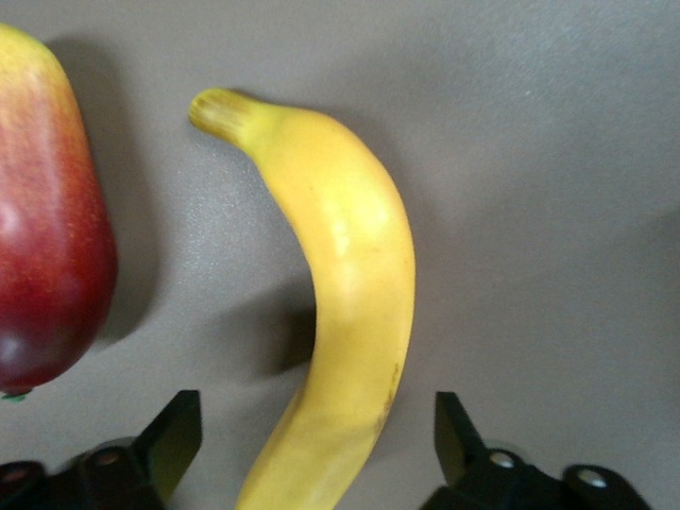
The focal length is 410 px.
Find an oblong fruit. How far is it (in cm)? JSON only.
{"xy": [48, 213], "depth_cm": 12.6}
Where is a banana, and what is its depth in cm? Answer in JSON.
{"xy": [351, 276], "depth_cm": 13.3}
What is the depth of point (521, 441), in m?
0.186
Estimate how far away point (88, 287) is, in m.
0.138
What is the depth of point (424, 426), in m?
0.185
